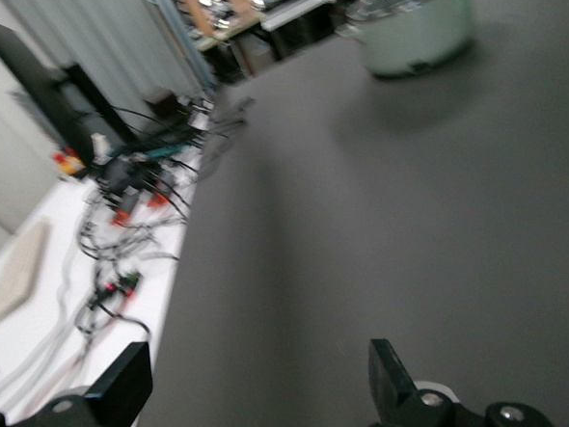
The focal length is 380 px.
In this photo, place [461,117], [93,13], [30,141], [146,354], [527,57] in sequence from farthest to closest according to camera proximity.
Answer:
1. [93,13]
2. [30,141]
3. [527,57]
4. [461,117]
5. [146,354]

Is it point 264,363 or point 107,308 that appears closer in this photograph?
point 264,363

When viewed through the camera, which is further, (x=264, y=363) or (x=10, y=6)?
(x=10, y=6)

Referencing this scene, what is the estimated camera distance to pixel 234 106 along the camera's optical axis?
3.976ft

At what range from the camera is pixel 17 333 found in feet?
2.335

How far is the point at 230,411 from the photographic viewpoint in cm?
38.0

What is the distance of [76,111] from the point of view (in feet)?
3.292

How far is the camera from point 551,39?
2.207ft

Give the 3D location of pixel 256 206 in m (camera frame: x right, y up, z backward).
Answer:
(-0.051, 0.012, -0.674)

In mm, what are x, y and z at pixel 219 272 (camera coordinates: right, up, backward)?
(-100, -90, -572)

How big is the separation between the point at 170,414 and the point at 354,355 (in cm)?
21.8

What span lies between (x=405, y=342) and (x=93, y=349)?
475 millimetres

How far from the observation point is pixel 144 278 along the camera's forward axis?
0.664 meters

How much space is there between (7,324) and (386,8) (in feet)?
3.313

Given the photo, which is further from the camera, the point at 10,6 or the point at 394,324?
the point at 10,6

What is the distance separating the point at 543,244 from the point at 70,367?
647 mm

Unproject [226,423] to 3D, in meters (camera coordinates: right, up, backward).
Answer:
(-0.059, -0.213, -0.372)

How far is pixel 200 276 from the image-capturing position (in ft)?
1.925

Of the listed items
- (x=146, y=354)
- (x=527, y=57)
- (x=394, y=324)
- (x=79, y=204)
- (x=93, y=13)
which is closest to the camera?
(x=146, y=354)

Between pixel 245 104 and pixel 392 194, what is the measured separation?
77.2 centimetres

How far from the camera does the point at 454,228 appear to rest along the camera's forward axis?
17.17 inches

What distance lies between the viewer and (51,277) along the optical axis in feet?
2.764

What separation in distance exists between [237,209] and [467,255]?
0.411 m
